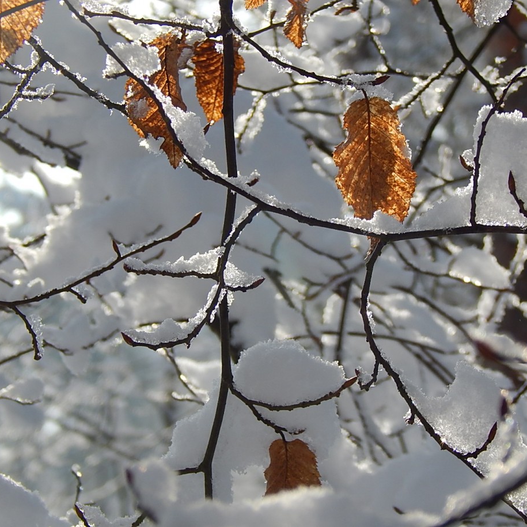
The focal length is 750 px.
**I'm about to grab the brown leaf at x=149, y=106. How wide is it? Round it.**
3 centimeters.

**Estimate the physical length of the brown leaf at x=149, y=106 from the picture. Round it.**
7 centimeters.

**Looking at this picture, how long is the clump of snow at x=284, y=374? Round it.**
6 centimeters.

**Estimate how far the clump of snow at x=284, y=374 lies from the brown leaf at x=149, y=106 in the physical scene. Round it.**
15 centimeters.

